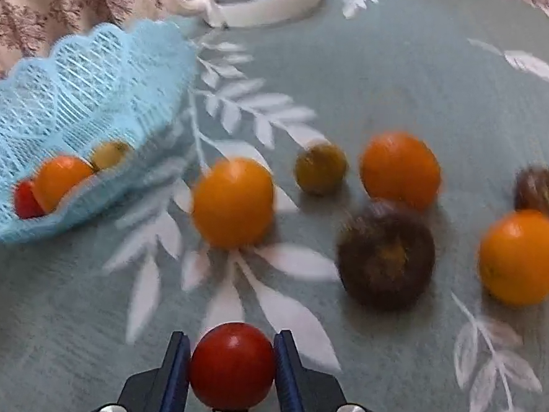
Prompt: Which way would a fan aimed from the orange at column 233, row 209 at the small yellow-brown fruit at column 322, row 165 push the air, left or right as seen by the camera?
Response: right

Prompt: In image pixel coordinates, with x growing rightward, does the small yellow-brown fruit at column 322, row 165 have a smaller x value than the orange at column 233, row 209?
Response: no

